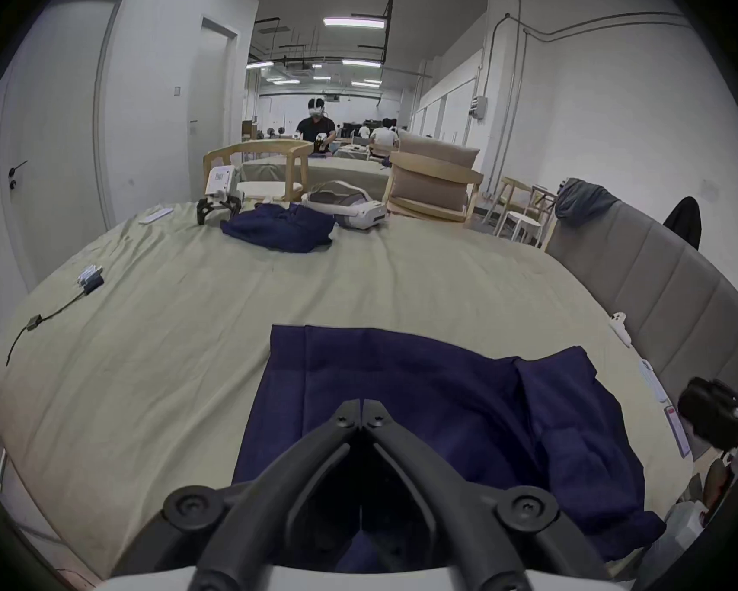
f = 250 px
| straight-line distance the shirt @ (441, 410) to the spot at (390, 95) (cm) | 844.6 |
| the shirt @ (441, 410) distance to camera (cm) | 26.2 |
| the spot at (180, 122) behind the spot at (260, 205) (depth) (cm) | 83.4 |
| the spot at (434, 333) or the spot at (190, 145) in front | spot at (434, 333) |
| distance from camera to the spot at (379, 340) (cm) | 33.0 |
